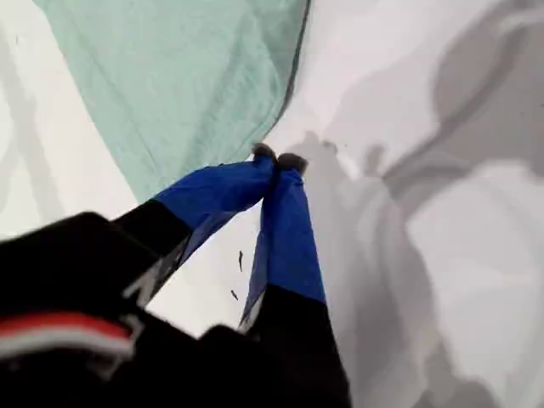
Work out how far the spot at 56,110 is from the camera's viewpoint. Approximately 34.4 centimetres
I need to know if the spot at 309,41 is closer than 30 centimetres to the camera. Yes
How far does the camera sit from the spot at 326,169? Approximately 20.7 centimetres
Between the spot at 326,169 and the spot at 503,217, how far is it? Approximately 7.9 centimetres
